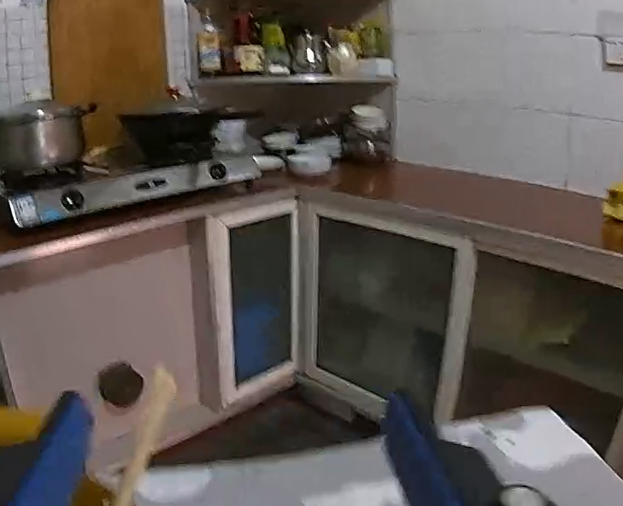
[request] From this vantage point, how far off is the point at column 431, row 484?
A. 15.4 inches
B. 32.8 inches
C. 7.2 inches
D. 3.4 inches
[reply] D.
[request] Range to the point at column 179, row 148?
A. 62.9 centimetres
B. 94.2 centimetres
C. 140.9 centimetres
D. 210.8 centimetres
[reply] C.
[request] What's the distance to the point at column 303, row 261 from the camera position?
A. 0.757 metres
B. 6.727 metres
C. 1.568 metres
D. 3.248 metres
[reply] C.
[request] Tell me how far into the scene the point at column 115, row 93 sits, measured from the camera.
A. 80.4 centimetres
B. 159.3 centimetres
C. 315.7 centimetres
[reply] B.
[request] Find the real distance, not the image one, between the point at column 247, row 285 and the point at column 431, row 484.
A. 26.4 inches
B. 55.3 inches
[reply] B.
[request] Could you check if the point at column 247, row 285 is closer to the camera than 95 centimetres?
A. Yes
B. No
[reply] B.
